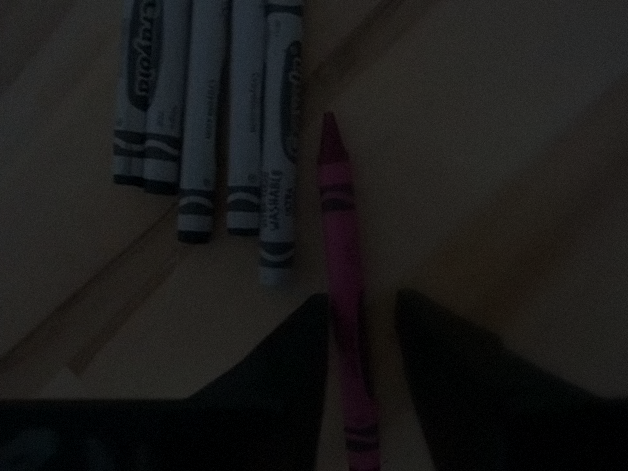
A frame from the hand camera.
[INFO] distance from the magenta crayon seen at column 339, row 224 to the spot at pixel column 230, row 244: 3.0 centimeters
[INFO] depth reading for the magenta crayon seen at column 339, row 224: 10.2 centimeters
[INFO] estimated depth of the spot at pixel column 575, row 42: 9.4 centimeters
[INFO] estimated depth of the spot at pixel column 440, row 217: 10.3 centimeters
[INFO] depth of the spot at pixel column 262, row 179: 10.6 centimeters
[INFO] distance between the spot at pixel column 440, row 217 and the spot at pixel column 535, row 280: 2.8 centimeters
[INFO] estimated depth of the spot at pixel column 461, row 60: 9.8 centimeters
